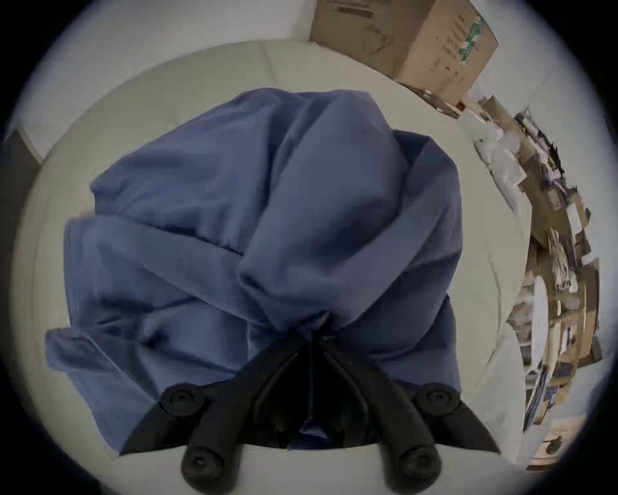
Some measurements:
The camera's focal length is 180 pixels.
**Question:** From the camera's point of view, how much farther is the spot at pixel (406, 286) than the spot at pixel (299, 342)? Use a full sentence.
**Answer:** Measured from the camera, the spot at pixel (406, 286) sits behind the spot at pixel (299, 342) by 2.4 centimetres.

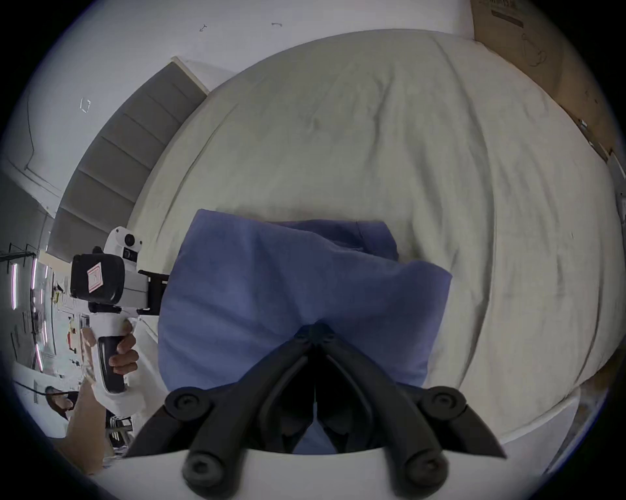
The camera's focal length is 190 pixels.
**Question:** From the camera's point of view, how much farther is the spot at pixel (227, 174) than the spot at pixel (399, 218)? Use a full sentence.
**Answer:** Measured from the camera, the spot at pixel (227, 174) sits behind the spot at pixel (399, 218) by 10.5 centimetres.

